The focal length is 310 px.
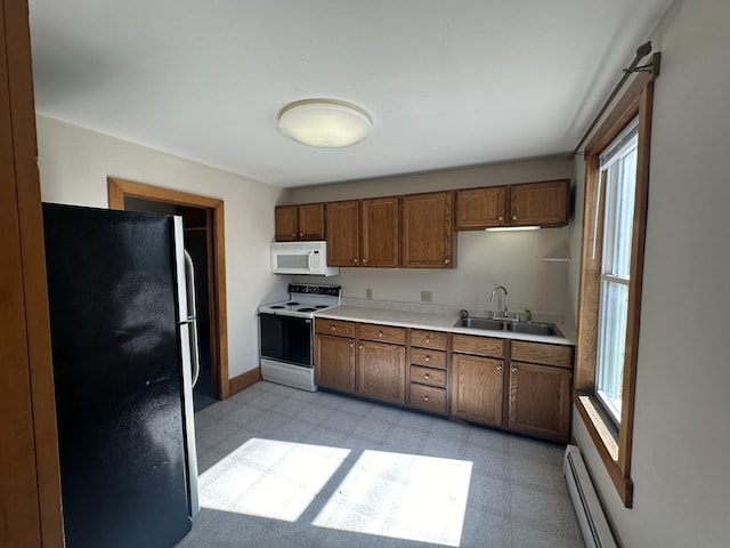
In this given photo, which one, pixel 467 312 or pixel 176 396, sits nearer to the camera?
pixel 176 396

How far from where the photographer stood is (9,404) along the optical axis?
52 cm

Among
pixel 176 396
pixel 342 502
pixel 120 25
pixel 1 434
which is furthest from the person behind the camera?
pixel 342 502

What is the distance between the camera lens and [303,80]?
1.53 m

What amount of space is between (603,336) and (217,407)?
3282mm

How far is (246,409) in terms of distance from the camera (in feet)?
9.68

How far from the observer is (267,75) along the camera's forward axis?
58.4 inches

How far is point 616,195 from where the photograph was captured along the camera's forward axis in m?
1.86

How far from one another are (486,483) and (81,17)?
3064 mm

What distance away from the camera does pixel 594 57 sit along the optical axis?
4.46 ft

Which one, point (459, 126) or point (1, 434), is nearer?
point (1, 434)

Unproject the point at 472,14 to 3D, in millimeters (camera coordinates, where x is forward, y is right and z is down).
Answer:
(1119, 392, -943)

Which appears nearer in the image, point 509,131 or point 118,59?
point 118,59

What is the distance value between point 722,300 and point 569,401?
72.3 inches

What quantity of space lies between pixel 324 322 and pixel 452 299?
1.36m

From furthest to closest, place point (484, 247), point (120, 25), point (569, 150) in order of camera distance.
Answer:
point (484, 247) > point (569, 150) > point (120, 25)

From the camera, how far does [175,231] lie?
1525 millimetres

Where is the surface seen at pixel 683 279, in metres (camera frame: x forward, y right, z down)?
(0.97, 1.00, 0.02)

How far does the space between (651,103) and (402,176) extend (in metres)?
2.30

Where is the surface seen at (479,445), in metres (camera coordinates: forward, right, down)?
(2.40, 0.89, 1.34)

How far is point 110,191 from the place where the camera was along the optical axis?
224 cm

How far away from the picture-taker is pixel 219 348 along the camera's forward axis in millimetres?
3139

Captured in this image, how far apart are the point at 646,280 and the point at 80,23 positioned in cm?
236
